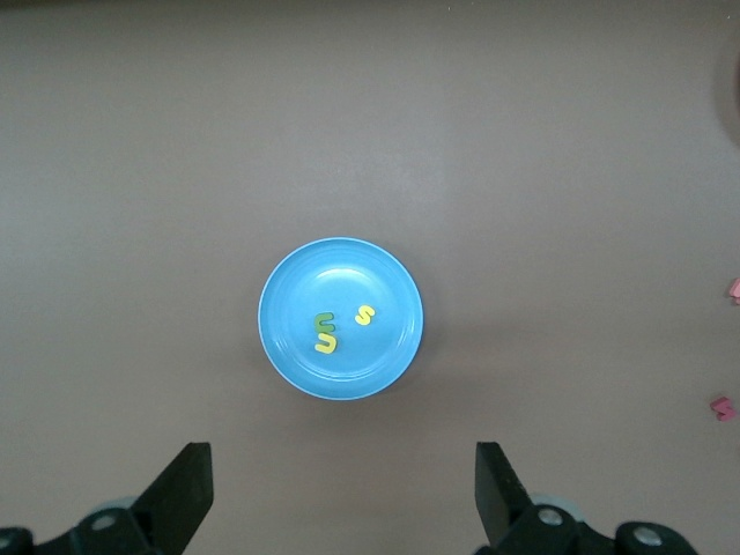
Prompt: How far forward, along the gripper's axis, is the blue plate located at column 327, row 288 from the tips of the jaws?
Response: 15.5 inches.

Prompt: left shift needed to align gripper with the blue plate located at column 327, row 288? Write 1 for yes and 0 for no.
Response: 1

